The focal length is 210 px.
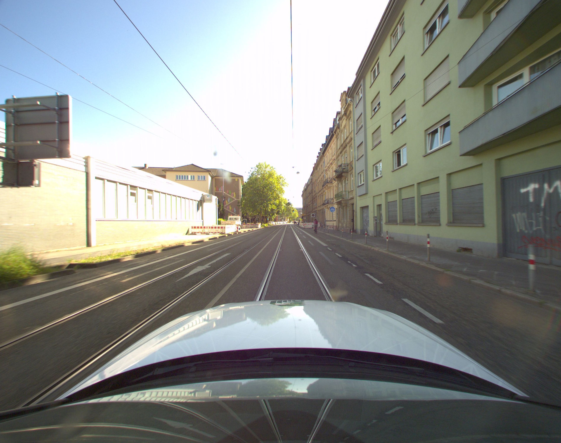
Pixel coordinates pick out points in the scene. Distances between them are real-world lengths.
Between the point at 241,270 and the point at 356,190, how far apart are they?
64.0 ft

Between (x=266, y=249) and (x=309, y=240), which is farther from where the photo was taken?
(x=309, y=240)

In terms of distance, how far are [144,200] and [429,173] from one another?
69.7ft

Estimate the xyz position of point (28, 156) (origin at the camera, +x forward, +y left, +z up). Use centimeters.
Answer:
(903, 1103, 273)

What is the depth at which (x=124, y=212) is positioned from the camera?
16.1 meters

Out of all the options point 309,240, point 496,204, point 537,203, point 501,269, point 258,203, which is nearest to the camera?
point 501,269

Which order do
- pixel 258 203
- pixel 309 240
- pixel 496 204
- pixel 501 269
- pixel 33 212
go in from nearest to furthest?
1. pixel 501 269
2. pixel 496 204
3. pixel 33 212
4. pixel 309 240
5. pixel 258 203

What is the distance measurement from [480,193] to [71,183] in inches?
810

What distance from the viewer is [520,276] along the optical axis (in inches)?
208

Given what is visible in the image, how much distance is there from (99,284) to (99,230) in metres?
11.3

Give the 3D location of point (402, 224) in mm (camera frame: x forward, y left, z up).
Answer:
(13879, -7771, -306)

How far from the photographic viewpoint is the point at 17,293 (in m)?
4.82

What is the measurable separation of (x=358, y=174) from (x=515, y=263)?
16197 millimetres

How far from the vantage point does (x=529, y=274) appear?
542 centimetres

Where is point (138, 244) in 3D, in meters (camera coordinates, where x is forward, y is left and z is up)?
(14.61, 10.17, -1.66)

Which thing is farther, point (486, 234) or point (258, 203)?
point (258, 203)

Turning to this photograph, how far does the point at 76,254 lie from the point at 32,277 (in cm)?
497

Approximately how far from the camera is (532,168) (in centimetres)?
656

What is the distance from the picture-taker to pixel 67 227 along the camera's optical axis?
1189 centimetres

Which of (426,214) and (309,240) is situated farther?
(309,240)

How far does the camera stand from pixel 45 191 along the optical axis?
10867 millimetres

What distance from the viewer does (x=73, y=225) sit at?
12.2m

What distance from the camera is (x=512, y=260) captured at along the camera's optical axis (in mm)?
7052
